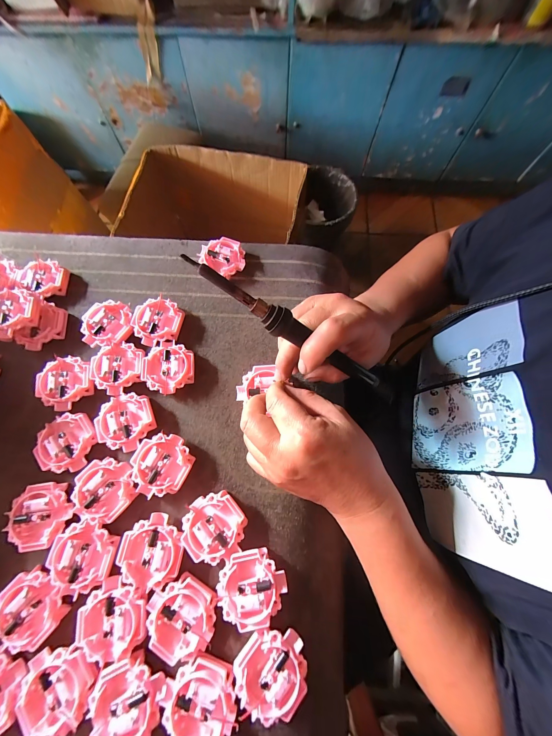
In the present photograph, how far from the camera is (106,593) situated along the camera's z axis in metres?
0.213

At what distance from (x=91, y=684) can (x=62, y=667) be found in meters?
0.026

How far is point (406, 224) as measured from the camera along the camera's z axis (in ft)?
3.994

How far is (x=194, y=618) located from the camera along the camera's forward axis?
204 mm

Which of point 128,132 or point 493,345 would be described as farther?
point 128,132

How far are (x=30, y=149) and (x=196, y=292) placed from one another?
0.885 m

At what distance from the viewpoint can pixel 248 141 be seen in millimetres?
1006

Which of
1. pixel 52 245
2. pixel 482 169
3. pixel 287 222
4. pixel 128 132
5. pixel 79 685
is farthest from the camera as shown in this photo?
pixel 482 169

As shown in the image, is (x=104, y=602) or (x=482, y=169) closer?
(x=104, y=602)

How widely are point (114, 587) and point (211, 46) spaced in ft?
4.202

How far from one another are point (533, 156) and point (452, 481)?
158.9 centimetres

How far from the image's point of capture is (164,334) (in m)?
0.277

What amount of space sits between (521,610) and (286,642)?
0.553 feet

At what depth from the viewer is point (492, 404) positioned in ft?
0.707

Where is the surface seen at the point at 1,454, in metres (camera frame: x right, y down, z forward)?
(-0.273, 0.086, 0.258)

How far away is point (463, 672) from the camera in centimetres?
18.9

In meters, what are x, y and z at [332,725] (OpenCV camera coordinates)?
(0.047, 0.298, 0.217)

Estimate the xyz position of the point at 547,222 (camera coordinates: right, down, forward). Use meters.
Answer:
(0.212, -0.114, 0.204)

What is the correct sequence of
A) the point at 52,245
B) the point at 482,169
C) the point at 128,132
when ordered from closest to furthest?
1. the point at 52,245
2. the point at 128,132
3. the point at 482,169

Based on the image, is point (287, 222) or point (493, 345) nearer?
point (493, 345)

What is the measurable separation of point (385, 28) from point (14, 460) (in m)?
1.329

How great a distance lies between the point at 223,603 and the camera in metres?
0.211

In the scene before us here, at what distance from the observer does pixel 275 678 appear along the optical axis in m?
0.194
